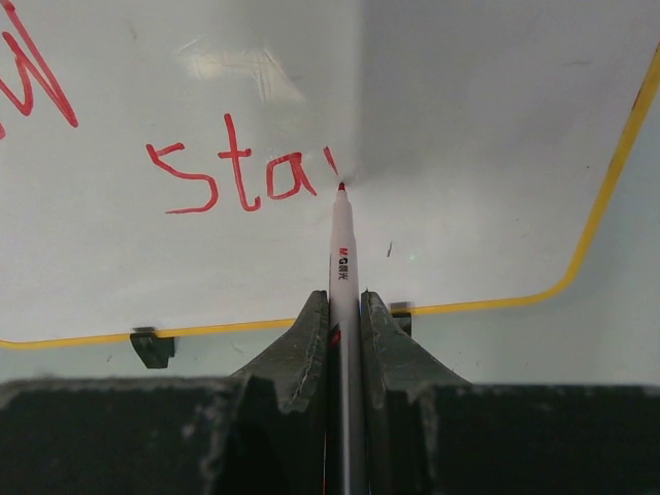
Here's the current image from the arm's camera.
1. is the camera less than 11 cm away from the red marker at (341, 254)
No.
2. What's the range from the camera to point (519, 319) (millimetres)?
Around 273 mm.
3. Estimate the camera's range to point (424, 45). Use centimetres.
Around 15.6 cm.
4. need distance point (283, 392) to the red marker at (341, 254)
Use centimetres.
Around 8.8 cm.
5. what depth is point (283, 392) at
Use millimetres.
Around 69 mm.
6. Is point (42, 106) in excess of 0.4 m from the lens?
No.
